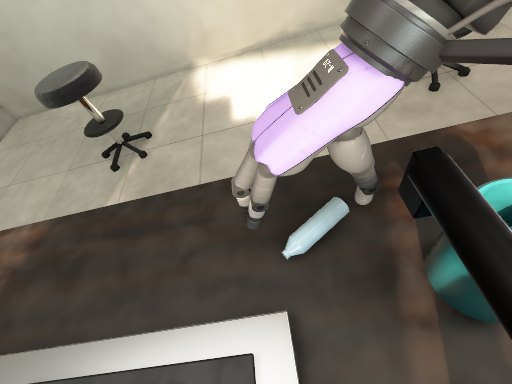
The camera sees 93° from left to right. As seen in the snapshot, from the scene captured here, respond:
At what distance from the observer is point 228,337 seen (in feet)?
0.737

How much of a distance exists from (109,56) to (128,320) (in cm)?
301.0

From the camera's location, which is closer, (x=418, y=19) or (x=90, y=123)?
(x=418, y=19)

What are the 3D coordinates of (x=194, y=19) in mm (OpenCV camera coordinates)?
(-583, -1636, 2309)

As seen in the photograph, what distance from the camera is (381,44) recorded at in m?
0.129

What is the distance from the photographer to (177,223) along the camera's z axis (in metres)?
0.343

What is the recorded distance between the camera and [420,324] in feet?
0.707

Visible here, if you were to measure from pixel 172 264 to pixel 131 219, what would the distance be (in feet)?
0.375

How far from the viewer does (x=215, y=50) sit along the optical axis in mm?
2541

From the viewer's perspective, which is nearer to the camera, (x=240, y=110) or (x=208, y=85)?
(x=240, y=110)

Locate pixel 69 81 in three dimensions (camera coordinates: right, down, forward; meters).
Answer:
(-1.088, -0.645, 1.421)

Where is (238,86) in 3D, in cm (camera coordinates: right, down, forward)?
(-15.9, -95.7, 220.7)

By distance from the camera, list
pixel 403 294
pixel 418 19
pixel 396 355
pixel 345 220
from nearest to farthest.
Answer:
1. pixel 418 19
2. pixel 396 355
3. pixel 403 294
4. pixel 345 220

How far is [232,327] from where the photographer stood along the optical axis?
22.9cm

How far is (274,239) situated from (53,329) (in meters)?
0.287

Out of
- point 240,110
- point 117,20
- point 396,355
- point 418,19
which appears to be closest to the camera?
point 418,19

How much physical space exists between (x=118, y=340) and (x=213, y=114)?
197.5 centimetres

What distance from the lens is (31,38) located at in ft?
7.554

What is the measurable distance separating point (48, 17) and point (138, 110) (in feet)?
3.521

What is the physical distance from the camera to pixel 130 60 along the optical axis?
8.325ft

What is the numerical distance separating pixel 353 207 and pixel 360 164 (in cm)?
13.3

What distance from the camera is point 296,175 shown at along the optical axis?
0.344 meters

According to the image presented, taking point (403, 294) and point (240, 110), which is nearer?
point (403, 294)
